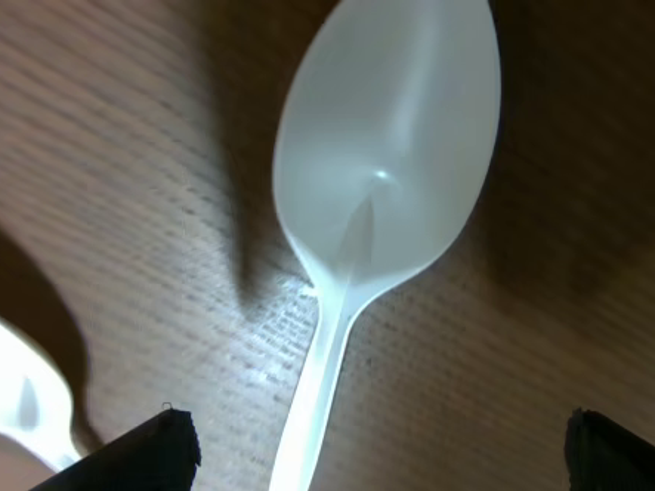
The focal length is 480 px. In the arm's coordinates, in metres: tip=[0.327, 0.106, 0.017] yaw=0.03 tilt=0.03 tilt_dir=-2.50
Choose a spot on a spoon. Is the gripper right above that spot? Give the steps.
Spoon: at (389, 123)
Where the gripper would land: (374, 354)
Gap right in the image: about 0.003 m
Gap up in the image: about 0.057 m
Image right, in the arm's axes = (cos(yaw), sin(yaw)) = (cos(0.03), sin(0.03)) = (1.000, 0.030)
Image up, in the arm's axes = (-sin(yaw), cos(yaw)) = (-0.030, 1.000)
Move = gap right * image right + gap up * image up = 0.003 * (1.000, 0.030) + 0.057 * (-0.030, 1.000) = (0.001, 0.057) m
Target = tip + move = (0.327, 0.106) + (0.001, 0.057) = (0.328, 0.163) m
Length of the move = sqrt(0.001^2 + 0.057^2) = 0.057 m
Lined up (within 0.02 m)? 0.057 >= 0.02, so no
